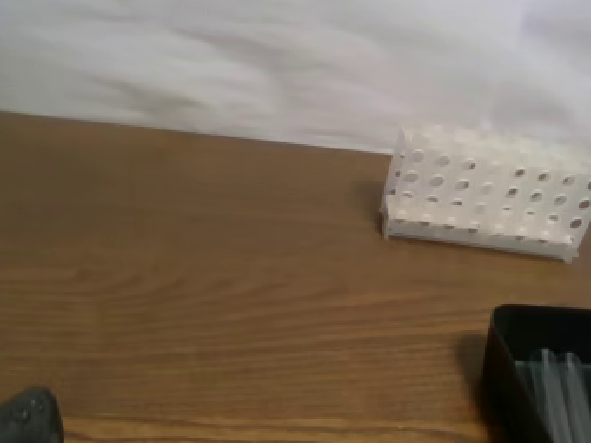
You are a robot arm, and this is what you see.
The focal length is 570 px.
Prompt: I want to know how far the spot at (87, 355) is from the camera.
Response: 33.9 centimeters.

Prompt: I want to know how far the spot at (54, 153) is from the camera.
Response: 55.1 centimeters.

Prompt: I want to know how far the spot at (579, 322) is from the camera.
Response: 35.9 centimeters.

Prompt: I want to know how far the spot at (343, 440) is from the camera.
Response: 30.9 centimeters.

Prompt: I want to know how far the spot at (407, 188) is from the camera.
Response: 48.4 centimeters.

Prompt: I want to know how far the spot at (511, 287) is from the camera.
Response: 45.7 centimeters.

